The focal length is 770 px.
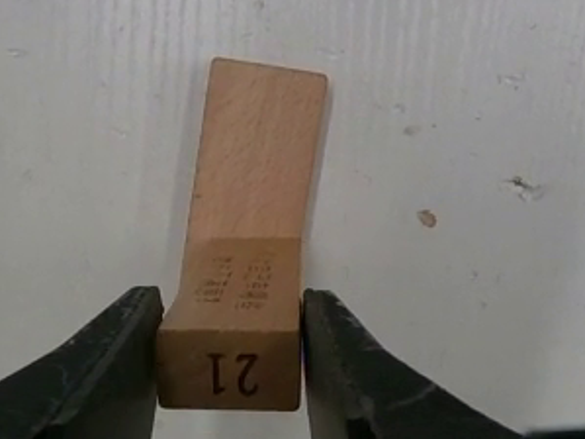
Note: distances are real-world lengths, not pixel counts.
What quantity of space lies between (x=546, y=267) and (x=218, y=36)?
11.0cm

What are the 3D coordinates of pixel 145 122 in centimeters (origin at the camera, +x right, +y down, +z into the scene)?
(-4.0, -2.6, 20.8)

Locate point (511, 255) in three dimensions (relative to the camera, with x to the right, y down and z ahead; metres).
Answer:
(0.060, 0.010, 0.215)

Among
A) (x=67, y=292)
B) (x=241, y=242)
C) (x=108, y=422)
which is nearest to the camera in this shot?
(x=108, y=422)

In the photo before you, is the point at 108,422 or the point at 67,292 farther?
the point at 67,292

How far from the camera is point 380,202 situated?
21.2 centimetres

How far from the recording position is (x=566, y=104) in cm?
20.7

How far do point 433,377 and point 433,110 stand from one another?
7.5 cm

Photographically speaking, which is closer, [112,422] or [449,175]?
[112,422]

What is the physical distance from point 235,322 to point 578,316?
0.125 metres

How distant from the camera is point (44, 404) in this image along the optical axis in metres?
0.088

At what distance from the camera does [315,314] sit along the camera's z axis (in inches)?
4.99

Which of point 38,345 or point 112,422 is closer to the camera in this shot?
point 112,422

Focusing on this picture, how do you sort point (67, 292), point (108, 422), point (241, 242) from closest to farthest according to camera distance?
point (108, 422) < point (241, 242) < point (67, 292)

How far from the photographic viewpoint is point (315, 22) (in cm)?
20.3

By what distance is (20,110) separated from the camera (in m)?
0.207

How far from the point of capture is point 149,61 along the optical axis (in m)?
0.205

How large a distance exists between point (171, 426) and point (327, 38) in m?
0.119

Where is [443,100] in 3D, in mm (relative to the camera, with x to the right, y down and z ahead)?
(40, -32, 207)

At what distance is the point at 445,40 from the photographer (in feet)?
0.670

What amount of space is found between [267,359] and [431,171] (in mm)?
99

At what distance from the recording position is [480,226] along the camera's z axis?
0.700ft

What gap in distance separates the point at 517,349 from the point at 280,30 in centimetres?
11.1
